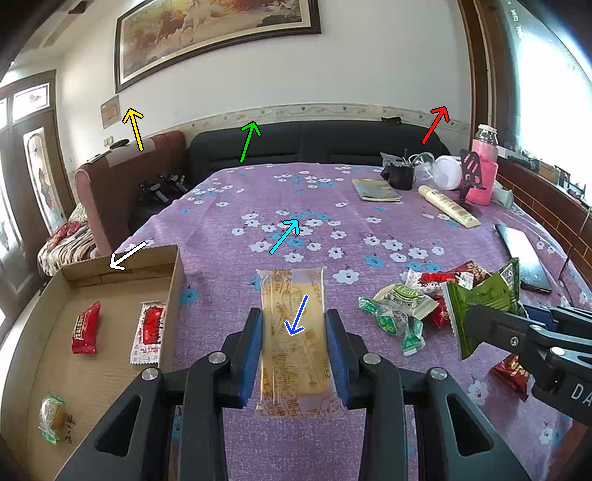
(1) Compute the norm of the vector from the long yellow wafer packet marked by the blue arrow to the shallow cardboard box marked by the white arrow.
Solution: 0.250 meters
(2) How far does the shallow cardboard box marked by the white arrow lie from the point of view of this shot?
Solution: 0.217 meters
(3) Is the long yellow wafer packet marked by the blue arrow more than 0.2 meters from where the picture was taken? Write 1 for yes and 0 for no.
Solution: 0
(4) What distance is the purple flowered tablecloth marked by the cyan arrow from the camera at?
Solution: 0.332 meters
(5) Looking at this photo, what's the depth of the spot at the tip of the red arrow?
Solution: 1.181 meters
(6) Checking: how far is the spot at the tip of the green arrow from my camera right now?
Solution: 1.475 meters
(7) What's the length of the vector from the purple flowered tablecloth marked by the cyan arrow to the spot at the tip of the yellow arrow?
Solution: 2.281 meters
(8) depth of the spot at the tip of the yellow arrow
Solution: 1.390 meters
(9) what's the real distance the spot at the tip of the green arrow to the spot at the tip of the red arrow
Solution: 1.501 meters
